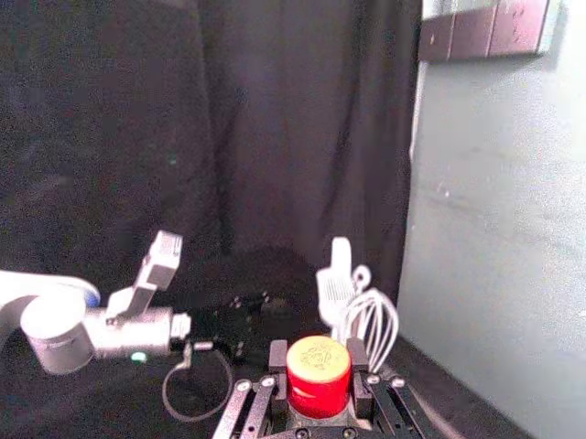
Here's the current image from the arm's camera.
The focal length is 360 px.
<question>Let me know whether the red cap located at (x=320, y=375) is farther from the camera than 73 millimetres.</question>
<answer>Yes</answer>
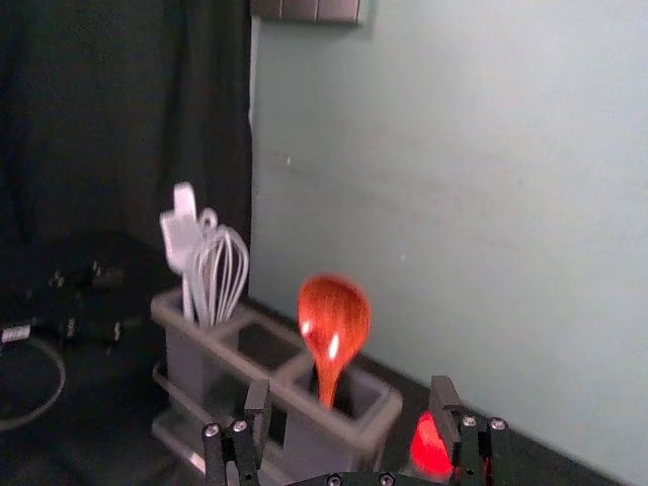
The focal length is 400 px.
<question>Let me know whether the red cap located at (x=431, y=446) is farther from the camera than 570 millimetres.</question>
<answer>No</answer>
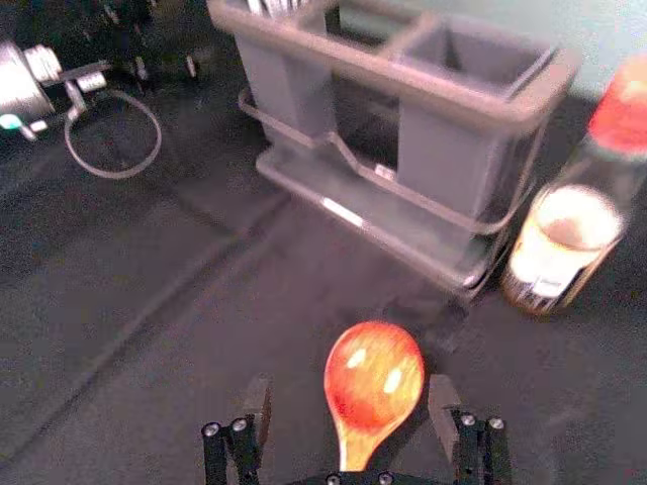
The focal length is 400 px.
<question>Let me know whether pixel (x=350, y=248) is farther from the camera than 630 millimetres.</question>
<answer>No</answer>
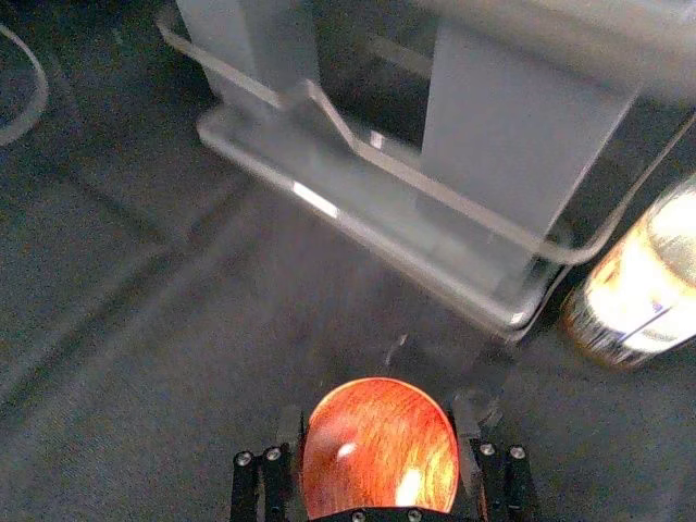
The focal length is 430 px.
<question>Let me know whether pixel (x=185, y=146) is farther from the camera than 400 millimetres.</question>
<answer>No</answer>
